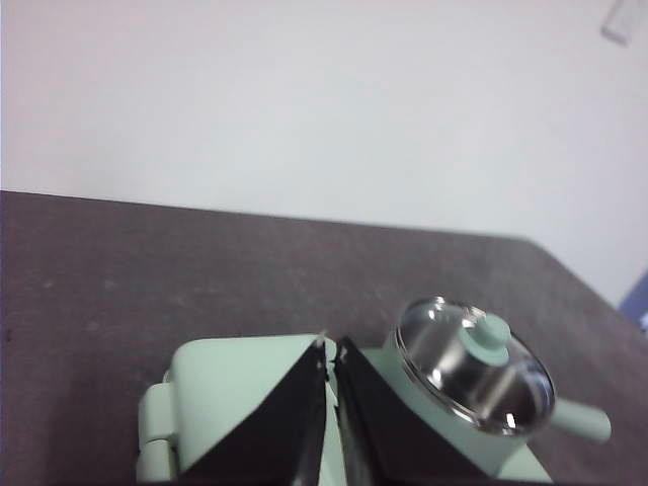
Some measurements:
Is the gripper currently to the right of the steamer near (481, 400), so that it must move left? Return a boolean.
false

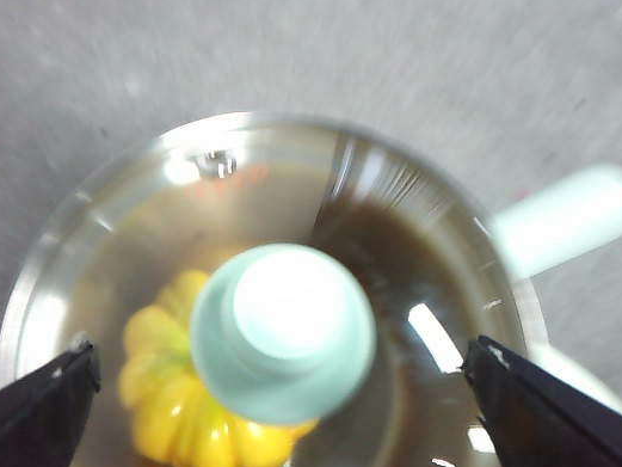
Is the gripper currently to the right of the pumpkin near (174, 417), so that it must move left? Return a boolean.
true

